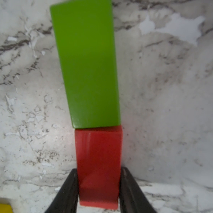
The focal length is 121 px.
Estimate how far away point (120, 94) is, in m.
0.08
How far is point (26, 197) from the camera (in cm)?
11.9
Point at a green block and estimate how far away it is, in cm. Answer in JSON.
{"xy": [87, 65], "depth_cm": 6.2}
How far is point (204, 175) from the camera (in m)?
0.09
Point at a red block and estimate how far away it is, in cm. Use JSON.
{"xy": [98, 149], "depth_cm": 7.5}
